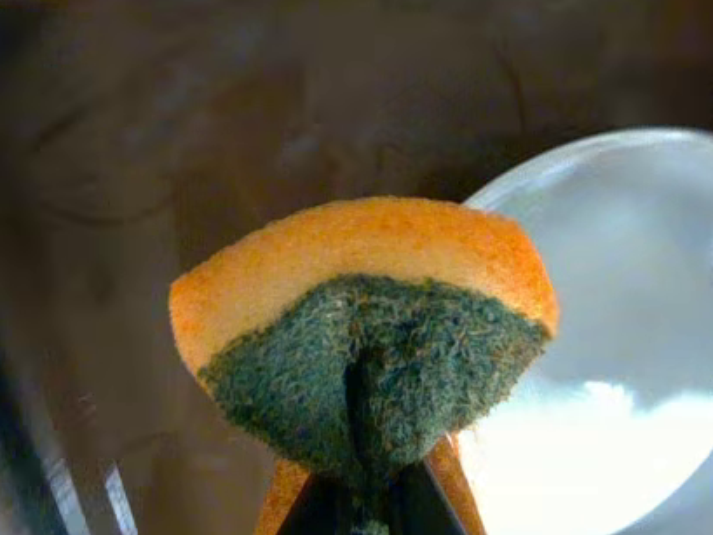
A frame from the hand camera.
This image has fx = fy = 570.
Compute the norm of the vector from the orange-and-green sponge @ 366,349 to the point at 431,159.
11.2 centimetres
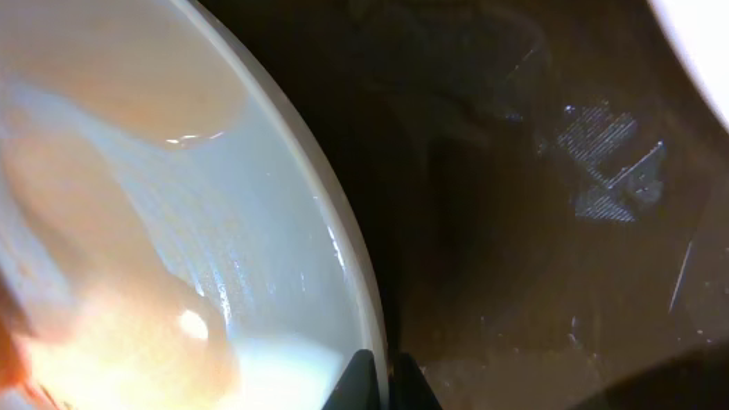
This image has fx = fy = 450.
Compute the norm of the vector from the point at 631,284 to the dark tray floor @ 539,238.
1.8 centimetres
